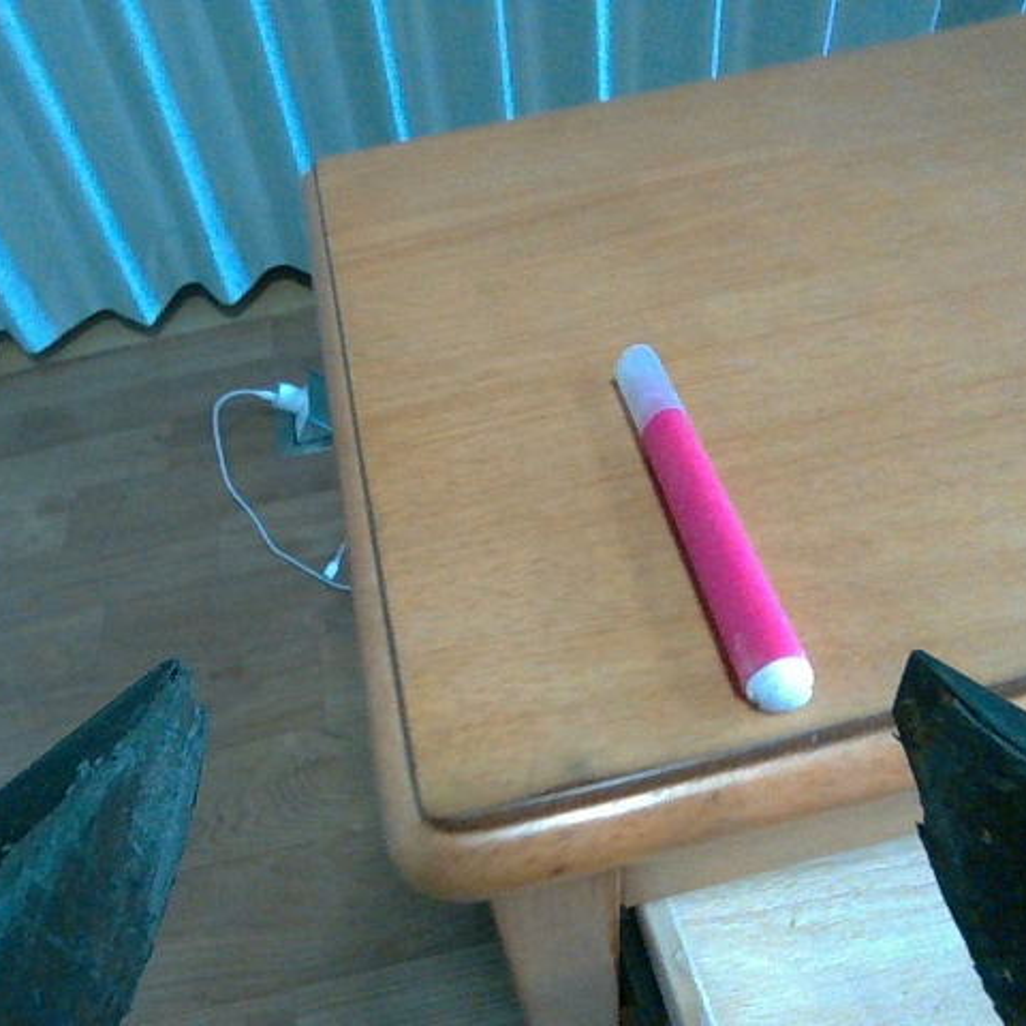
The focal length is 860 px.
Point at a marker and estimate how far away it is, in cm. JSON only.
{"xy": [710, 535], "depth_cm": 22.0}
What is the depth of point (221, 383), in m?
1.24
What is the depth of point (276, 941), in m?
0.69
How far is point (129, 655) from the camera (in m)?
0.91
